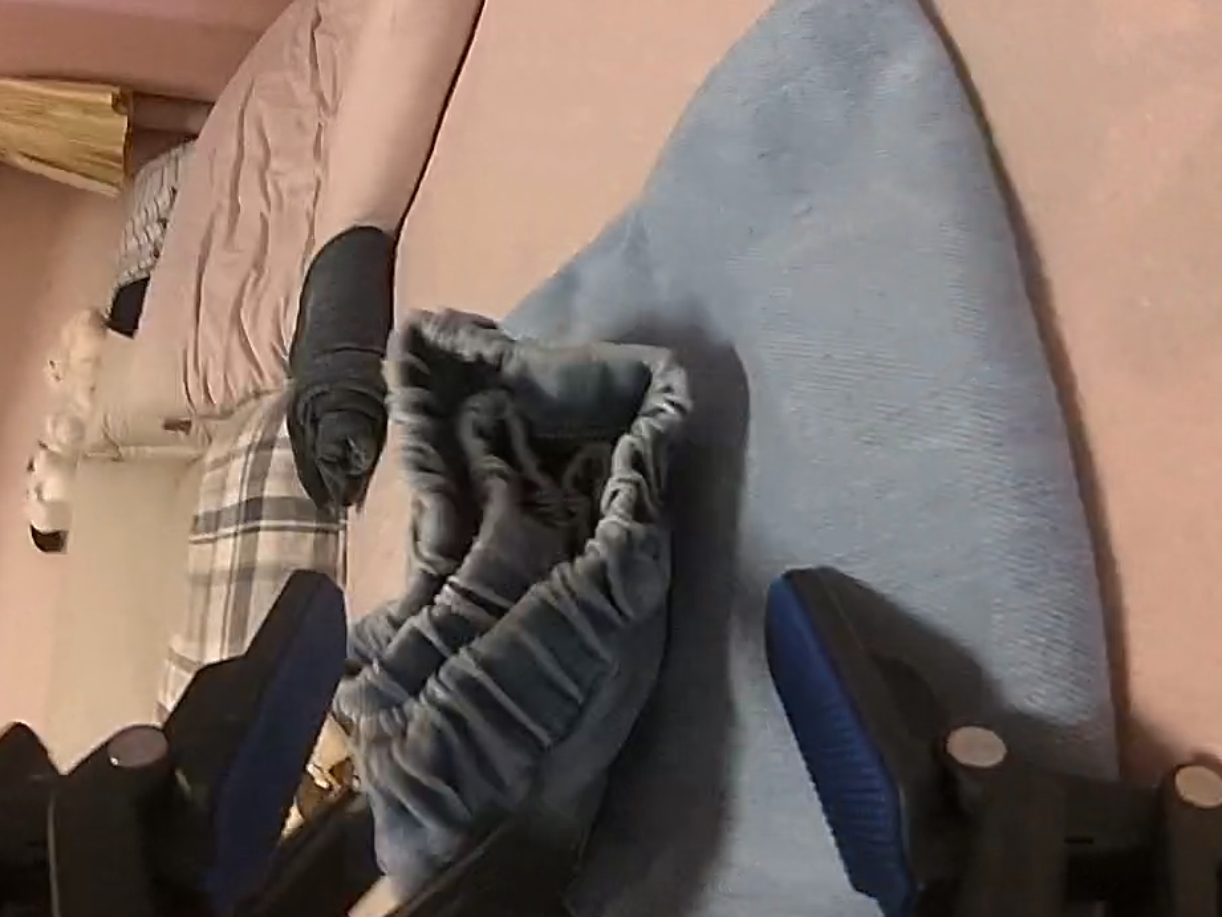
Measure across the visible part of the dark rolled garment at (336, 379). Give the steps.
Physical size ≈ 29.0 cm
Edges: (328, 512), (347, 229)
Apparent size = √((347 - 328)² + (512 - 229)²) = 284 px
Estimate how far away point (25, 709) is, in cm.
124.3
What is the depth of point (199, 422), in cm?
127.8
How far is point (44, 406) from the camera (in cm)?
147.6
